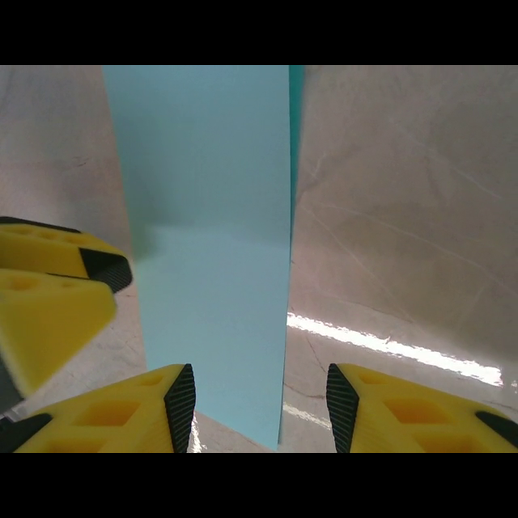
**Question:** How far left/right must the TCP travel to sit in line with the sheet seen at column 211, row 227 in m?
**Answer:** Left: 0.021 m.

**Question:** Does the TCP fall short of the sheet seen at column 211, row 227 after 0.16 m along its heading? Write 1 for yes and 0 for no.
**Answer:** 0

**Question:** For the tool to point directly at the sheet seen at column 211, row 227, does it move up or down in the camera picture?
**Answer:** Up.

